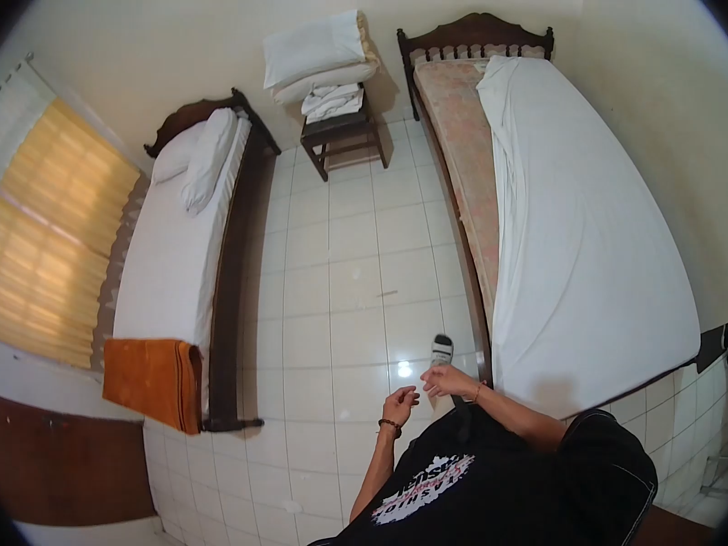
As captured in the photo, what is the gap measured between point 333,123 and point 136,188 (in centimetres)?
194.3

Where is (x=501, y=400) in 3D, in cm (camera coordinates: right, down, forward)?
(26.0, 24.1, 44.7)

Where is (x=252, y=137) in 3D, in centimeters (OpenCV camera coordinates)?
(-81.6, -99.1, 177.3)

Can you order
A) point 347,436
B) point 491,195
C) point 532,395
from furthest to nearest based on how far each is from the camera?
point 347,436, point 491,195, point 532,395

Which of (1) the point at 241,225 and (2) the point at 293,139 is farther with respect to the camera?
(2) the point at 293,139

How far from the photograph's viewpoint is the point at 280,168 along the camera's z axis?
83.74 inches

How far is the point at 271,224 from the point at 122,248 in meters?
1.511

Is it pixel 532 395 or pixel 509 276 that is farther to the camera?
pixel 509 276

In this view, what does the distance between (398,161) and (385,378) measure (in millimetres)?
1389

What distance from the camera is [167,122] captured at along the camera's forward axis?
5.195 feet

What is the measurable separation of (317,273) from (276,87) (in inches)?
47.19

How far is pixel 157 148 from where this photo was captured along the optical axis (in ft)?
5.805

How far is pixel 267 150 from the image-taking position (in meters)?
1.967

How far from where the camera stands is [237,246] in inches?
59.08

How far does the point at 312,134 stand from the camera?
4.905 feet

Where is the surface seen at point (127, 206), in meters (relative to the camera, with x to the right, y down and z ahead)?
(-2.112, -0.595, 1.787)

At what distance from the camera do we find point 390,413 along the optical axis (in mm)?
552

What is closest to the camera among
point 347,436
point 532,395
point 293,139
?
point 532,395

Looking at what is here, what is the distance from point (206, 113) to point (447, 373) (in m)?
2.209

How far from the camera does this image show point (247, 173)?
5.492 feet

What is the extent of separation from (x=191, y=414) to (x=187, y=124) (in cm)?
199.0

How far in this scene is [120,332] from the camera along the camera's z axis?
1307mm

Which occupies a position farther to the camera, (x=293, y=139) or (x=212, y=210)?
(x=293, y=139)
